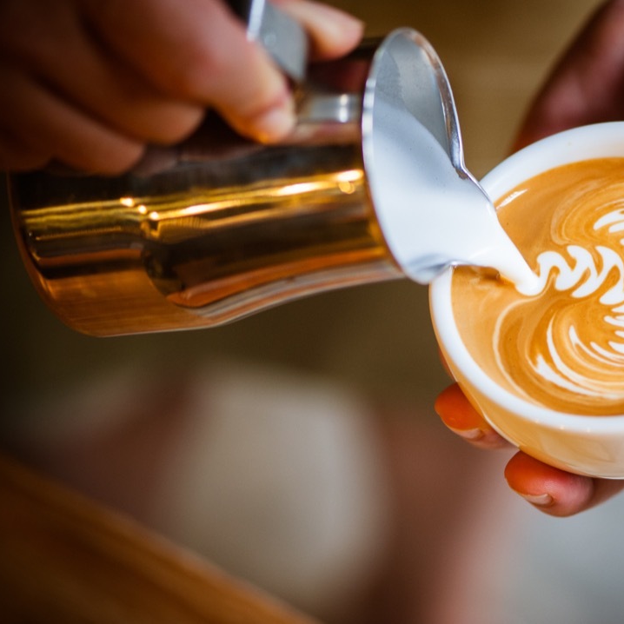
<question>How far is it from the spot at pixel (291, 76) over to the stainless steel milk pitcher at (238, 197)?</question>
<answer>34 mm.</answer>
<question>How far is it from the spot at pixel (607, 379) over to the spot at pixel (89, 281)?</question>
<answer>145 mm.</answer>
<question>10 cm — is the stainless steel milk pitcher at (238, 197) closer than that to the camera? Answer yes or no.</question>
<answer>No.</answer>
